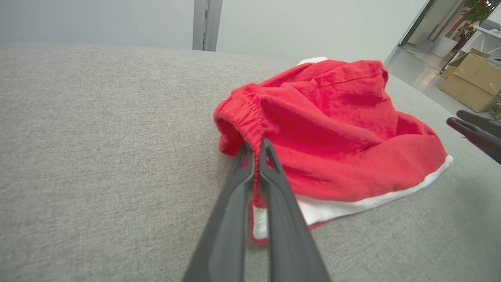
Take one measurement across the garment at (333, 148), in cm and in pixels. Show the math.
Real size ≈ 16.8 cm
Endpoints: (301, 63), (357, 212)
Size in the image = sqrt((357 - 301)^2 + (212 - 63)^2) = 159 px
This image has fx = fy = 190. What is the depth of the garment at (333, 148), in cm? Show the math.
Depth = focal length * real size / size in the image = 190 * 16.8 / 159 = 20.1 cm
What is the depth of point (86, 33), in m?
0.442
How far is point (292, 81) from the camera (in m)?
0.214
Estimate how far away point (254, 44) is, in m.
0.650
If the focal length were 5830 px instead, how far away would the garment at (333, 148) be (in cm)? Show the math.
Depth = focal length * real size / size in the image = 5830 * 16.8 / 159 = 616.0 cm
